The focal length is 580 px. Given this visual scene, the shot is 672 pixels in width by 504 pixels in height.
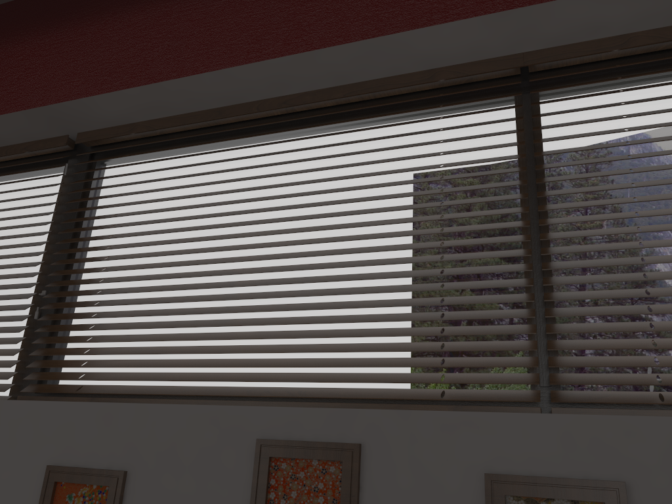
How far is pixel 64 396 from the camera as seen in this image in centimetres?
166

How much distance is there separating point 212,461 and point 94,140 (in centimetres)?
125

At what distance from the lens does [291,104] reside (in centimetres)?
167

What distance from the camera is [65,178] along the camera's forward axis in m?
1.97

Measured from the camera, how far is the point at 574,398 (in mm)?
1165

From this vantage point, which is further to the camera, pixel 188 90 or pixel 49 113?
pixel 49 113

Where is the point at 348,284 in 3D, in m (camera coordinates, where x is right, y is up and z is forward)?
(0.03, -0.08, 1.50)

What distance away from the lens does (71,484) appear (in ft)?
3.89

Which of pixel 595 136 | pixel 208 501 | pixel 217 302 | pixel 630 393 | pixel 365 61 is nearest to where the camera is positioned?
pixel 208 501

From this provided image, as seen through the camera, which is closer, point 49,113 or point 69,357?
point 69,357

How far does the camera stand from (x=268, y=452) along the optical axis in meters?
1.05

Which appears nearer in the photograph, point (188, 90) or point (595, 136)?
point (595, 136)

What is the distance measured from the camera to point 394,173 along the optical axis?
156 cm

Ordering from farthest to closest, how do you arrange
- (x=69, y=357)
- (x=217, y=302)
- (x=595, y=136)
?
(x=69, y=357) > (x=217, y=302) > (x=595, y=136)

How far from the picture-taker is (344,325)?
1.46 metres

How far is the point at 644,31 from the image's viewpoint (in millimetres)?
1362

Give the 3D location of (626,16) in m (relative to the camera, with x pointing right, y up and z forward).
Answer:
(0.66, 0.54, 1.33)

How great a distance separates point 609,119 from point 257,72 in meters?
0.90

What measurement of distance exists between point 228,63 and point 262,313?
69 cm

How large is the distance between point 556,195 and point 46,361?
58.1 inches

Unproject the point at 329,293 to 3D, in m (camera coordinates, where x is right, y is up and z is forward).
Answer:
(-0.02, -0.10, 1.44)

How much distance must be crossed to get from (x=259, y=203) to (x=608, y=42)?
3.24ft

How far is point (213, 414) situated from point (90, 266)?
0.93 meters
